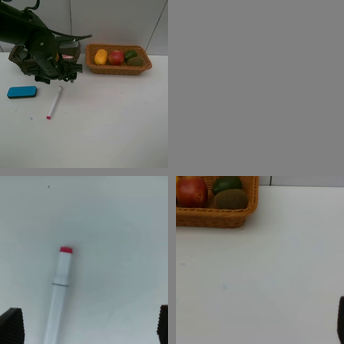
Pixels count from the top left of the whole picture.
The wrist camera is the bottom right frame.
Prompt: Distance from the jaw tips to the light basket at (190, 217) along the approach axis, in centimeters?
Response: 40.2 cm

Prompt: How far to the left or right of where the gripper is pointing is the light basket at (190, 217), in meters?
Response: Left by 0.120 m

